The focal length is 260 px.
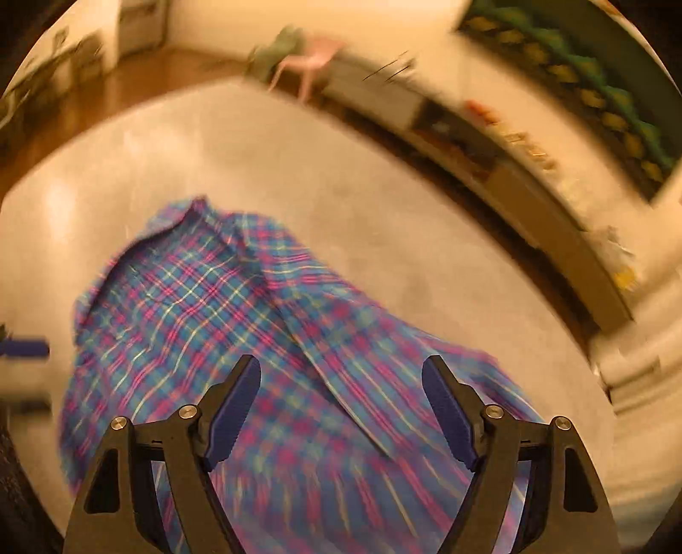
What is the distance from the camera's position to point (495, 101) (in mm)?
1053

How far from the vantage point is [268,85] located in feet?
4.91

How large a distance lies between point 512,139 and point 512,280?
1.25m

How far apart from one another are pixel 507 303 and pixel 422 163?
130.4cm

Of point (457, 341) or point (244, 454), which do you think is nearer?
point (244, 454)

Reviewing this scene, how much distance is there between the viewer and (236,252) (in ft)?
0.76

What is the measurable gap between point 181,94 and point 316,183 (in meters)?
0.51

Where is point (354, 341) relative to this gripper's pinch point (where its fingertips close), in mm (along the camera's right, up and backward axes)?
(9, -7, -84)

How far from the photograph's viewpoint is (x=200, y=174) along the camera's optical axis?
0.30 metres

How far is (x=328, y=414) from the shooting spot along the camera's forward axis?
185mm

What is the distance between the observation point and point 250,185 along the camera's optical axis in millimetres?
307

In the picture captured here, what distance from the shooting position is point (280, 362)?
0.20m

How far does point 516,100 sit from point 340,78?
1066mm

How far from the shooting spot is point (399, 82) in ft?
3.48

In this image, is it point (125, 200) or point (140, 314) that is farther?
point (125, 200)

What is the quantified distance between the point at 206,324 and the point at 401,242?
245 mm

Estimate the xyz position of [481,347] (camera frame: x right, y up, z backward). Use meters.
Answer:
(0.168, -0.071, -0.277)

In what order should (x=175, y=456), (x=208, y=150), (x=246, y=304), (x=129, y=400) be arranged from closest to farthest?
1. (x=175, y=456)
2. (x=129, y=400)
3. (x=246, y=304)
4. (x=208, y=150)

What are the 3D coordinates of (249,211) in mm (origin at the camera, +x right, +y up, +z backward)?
(-109, 90, -284)

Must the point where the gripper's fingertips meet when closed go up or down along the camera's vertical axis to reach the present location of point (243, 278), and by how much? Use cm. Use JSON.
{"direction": "up", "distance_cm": 4.5}

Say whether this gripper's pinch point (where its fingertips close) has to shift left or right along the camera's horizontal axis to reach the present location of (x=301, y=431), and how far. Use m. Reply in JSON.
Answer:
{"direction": "left", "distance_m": 0.031}

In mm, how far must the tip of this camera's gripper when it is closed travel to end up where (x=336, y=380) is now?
76

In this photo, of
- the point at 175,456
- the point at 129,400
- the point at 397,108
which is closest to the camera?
the point at 175,456

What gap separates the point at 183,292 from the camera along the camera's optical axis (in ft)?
0.65

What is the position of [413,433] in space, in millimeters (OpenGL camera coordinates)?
(57, -116, -182)

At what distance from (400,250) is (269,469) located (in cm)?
27.4

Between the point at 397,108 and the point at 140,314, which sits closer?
the point at 140,314
